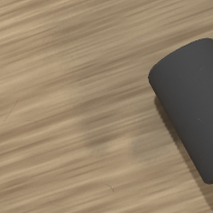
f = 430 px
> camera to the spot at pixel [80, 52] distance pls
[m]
Roughly 0.202 m.
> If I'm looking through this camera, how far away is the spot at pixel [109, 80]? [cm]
Roughly 19.7 cm.
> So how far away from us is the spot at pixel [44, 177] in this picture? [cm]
Roughly 19.4 cm.
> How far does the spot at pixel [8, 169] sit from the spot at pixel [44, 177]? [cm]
Roughly 1.7 cm.
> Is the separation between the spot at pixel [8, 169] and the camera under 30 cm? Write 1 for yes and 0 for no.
1
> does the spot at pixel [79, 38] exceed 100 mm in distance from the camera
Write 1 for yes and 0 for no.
1
